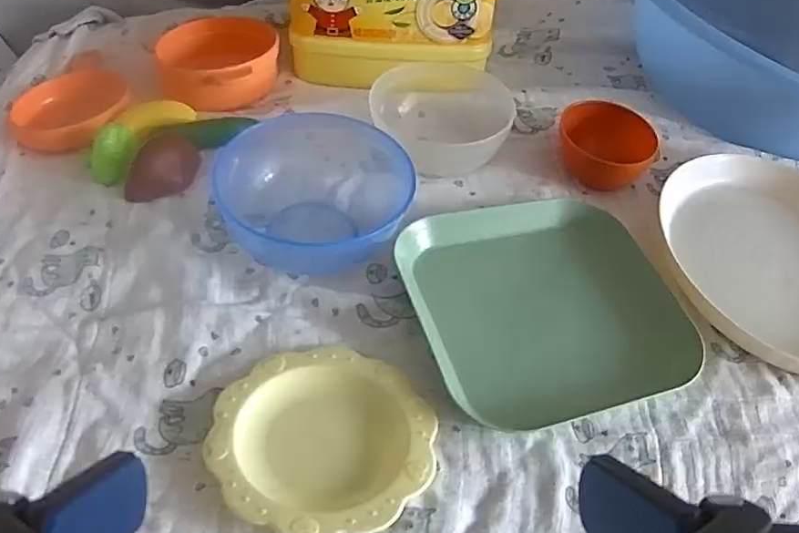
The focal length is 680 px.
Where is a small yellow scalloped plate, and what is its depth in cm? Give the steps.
Location: (322, 444)
Opposite edges: (206, 468), (437, 421)
Size in the image = sqrt((437 - 206)^2 + (468 - 421)^2) = 236 px
Real size ≈ 10.1 cm
Distance = focal length * real size / size in the image = 680 * 10.1 / 236 = 29.1 cm
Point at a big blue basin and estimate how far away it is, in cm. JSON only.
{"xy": [763, 27], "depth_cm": 53.7}
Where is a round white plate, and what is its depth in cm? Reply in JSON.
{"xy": [785, 261], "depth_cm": 37.3}
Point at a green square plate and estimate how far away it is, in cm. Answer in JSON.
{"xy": [543, 307], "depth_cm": 34.5}
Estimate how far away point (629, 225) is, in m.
0.394
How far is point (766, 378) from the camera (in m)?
0.315
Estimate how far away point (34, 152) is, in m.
0.433
